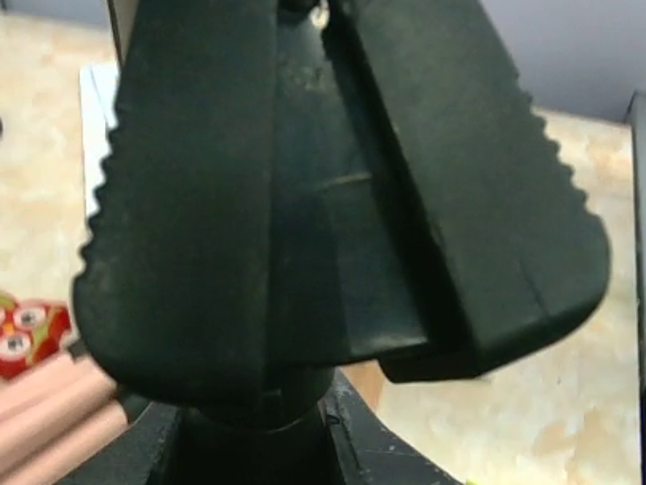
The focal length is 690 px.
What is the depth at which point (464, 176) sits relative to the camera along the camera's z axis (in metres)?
0.068

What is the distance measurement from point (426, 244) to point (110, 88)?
0.618 m

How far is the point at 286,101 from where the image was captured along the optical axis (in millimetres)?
71

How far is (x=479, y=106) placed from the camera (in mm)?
71

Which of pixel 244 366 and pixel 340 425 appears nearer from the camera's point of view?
pixel 244 366

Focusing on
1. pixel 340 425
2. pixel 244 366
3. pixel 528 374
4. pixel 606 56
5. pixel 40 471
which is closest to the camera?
pixel 244 366

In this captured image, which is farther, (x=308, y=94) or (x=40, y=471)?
(x=40, y=471)

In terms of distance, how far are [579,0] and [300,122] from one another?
2.202 feet

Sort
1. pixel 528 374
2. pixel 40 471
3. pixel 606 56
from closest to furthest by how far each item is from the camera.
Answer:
pixel 40 471 → pixel 528 374 → pixel 606 56

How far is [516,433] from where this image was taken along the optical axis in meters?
0.355

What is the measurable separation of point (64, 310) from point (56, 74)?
0.361m

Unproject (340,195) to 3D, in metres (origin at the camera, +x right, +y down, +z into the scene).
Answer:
(0.001, -0.005, 0.069)

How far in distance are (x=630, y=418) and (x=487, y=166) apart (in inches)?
13.79

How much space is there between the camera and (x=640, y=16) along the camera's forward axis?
659 mm

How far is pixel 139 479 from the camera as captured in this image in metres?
0.083

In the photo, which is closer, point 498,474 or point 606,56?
point 498,474

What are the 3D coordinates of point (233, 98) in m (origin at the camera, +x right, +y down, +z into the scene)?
(-0.009, -0.014, 0.069)

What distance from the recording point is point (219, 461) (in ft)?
0.322

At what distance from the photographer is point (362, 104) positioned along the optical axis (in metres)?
0.071

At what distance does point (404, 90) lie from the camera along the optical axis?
7.0 centimetres

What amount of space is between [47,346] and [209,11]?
1.061 feet

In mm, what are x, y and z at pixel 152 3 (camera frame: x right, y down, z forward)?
(-18, -25, 72)
